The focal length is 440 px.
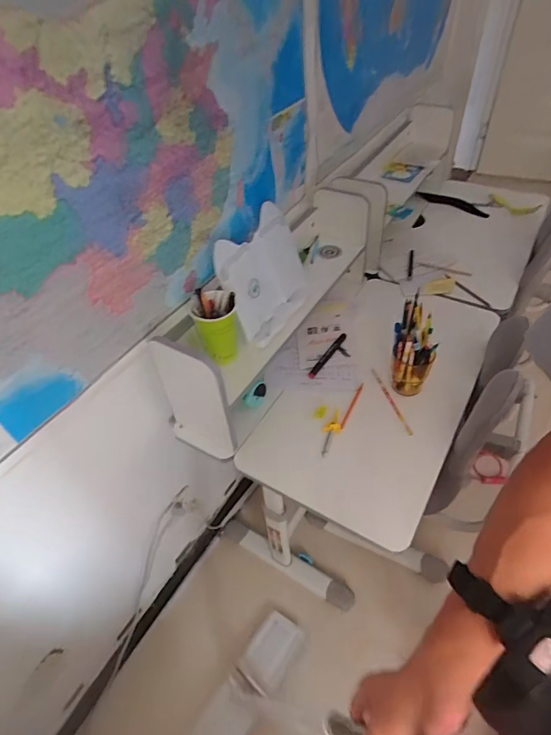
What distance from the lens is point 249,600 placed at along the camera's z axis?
4.060ft

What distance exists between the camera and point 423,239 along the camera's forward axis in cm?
144.1

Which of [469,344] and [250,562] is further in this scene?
[250,562]

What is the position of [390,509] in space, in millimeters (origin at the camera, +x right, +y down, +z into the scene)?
(205, 254, 785)

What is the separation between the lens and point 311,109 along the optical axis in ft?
3.59

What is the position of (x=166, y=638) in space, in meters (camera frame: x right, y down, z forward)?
(-0.283, 0.705, 1.143)

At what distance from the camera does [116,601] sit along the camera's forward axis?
1.14 m

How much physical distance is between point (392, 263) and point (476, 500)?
0.84 metres

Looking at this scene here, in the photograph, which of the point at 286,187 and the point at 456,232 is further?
the point at 456,232

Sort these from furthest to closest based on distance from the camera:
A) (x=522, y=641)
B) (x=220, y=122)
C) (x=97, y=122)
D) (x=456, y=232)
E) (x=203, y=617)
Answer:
1. (x=456, y=232)
2. (x=203, y=617)
3. (x=220, y=122)
4. (x=97, y=122)
5. (x=522, y=641)

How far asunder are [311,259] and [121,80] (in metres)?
0.65

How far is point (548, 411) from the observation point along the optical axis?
0.97m

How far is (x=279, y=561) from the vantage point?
1.31 metres

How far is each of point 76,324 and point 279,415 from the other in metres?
0.43

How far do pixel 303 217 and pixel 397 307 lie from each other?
1.155 feet

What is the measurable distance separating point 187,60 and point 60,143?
225 mm

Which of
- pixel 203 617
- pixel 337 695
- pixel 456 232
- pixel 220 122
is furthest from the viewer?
pixel 456 232

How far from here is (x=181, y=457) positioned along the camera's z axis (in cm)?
112.5

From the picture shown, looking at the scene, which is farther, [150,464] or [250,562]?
[250,562]

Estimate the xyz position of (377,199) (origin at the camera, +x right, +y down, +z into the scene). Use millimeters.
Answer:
(289, -474, 1241)

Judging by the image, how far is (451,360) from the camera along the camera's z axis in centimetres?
108.7

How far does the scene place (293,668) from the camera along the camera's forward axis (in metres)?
1.11

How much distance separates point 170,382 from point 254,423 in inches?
8.95
